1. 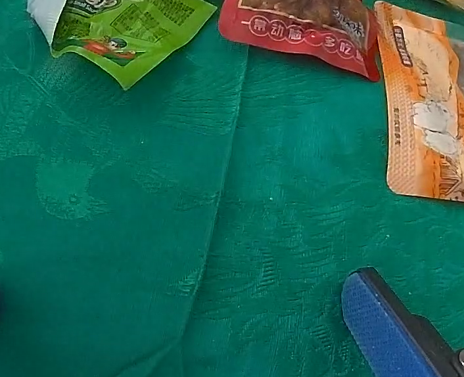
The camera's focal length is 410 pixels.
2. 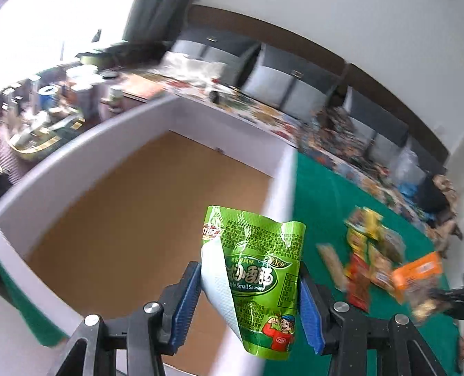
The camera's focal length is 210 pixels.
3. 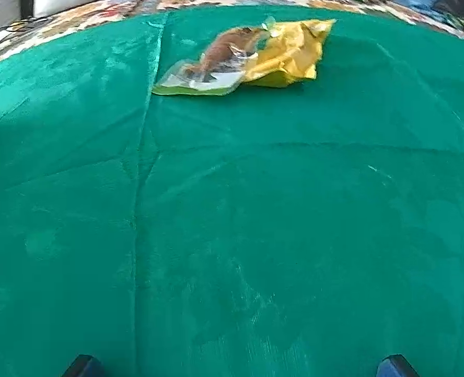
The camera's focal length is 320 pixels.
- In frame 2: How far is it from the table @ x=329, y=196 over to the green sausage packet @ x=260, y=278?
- about 21.3 inches
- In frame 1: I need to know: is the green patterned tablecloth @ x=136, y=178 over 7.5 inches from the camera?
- no
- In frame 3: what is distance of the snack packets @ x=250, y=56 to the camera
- about 9.1 inches
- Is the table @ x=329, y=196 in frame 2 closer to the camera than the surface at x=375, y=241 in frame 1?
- no
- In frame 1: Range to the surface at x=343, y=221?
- about 5.1 inches
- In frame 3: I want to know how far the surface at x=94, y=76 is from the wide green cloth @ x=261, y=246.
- about 9.2 inches
